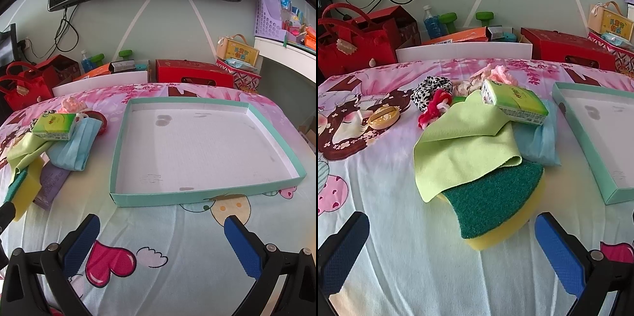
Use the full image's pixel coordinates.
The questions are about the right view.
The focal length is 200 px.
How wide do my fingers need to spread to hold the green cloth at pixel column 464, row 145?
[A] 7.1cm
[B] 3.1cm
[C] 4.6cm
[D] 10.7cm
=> D
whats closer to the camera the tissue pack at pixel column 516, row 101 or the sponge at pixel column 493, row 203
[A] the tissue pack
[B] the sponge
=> B
